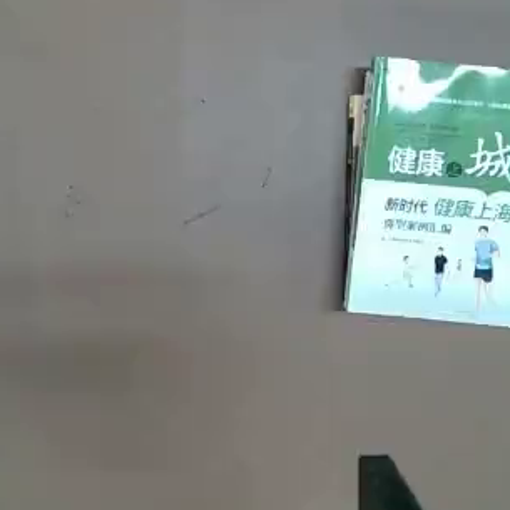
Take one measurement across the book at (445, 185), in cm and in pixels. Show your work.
Physical size ≈ 23.6 cm
Edge pixels: (433, 318), (457, 65)
Size in pixels = √((457 − 433)² + (318 − 65)²) = 254 px
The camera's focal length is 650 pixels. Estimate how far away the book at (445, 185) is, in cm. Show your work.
Distance from the camera = focal length × physical size ÷ size in pixels = 650 × 23.6 ÷ 254 = 60.4 cm
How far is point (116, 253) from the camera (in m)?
0.65
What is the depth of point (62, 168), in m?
0.64
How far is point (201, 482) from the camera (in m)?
0.67
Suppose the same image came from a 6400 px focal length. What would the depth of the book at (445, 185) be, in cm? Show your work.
Distance from the camera = focal length × physical size ÷ size in pixels = 6400 × 23.6 ÷ 254 = 594.6 cm
